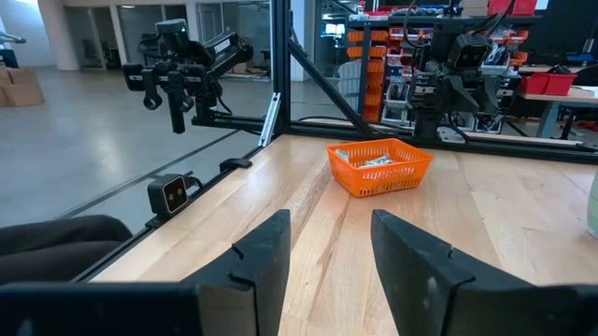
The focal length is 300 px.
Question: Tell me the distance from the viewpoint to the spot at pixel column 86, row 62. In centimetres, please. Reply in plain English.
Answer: The distance from the camera to the spot at pixel column 86, row 62 is 505.2 cm.

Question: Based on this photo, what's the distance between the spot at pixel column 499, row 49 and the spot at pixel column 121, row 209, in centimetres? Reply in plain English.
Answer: The estimated distance from the spot at pixel column 121, row 209 to the spot at pixel column 499, row 49 is 259.7 cm.

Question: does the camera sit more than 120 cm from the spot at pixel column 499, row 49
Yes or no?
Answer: yes

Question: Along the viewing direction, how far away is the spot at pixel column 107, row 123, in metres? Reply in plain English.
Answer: The spot at pixel column 107, row 123 lies at roughly 3.581 m from the camera.

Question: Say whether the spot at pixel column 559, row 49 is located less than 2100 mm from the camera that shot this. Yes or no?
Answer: no

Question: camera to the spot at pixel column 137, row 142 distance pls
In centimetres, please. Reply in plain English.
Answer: From the lens, the spot at pixel column 137, row 142 is about 299.6 cm away.

